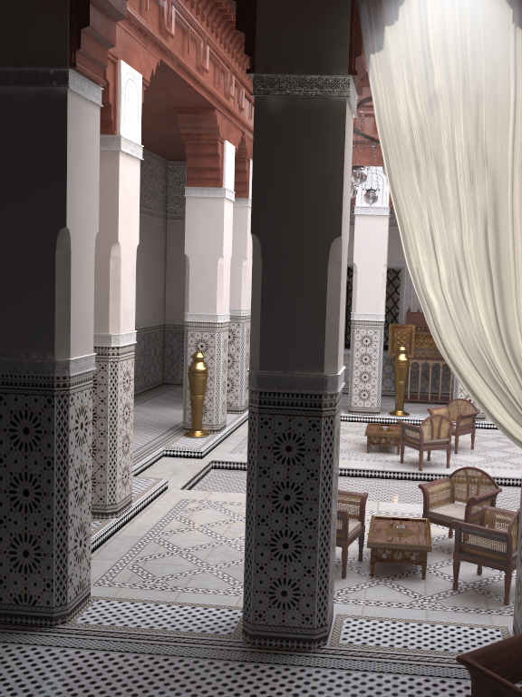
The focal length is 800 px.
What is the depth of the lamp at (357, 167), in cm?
345.4
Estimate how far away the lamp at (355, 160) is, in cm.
406.4
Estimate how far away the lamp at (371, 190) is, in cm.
435.8
